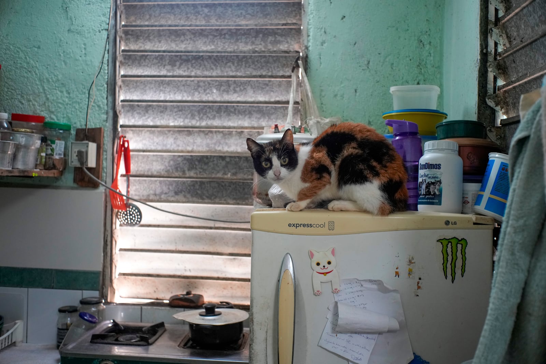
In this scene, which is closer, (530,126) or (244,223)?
(530,126)

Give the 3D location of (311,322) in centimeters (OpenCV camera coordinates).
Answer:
(10, 35, 91)

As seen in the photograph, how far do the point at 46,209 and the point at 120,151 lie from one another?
18.7 inches

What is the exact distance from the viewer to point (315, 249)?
0.92 metres

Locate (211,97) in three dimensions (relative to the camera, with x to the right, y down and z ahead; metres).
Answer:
(-0.31, -0.43, 1.84)

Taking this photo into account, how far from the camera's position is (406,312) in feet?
2.97

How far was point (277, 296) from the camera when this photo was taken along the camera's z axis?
92cm

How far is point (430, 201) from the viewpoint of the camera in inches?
43.1

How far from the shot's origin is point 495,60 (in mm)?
1274

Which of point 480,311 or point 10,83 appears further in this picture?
point 10,83

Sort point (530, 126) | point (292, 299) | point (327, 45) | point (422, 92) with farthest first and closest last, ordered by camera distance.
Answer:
point (327, 45), point (422, 92), point (292, 299), point (530, 126)

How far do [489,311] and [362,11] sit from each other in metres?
1.53

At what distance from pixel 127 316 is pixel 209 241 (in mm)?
534

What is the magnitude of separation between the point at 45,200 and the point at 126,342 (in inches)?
33.5

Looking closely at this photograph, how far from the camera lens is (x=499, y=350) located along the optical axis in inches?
23.4

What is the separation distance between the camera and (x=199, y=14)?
1863 mm

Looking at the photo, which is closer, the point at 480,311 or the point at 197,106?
the point at 480,311

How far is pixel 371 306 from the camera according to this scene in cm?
89

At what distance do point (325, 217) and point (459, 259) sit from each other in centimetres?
36

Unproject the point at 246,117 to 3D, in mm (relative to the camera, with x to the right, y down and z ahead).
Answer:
(-132, -323, 1814)

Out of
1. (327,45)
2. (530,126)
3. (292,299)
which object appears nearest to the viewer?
(530,126)

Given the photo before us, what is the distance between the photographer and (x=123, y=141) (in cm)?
180

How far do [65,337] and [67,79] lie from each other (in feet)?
4.04
